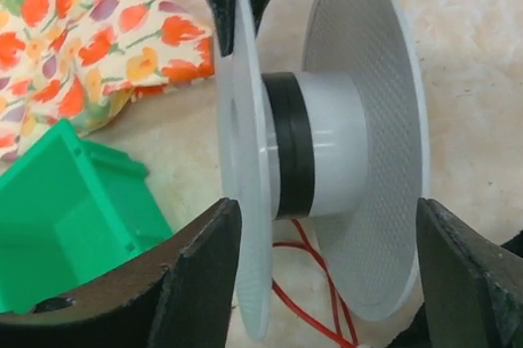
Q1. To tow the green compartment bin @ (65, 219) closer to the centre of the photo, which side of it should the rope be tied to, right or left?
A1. right

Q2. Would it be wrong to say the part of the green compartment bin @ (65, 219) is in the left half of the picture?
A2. no

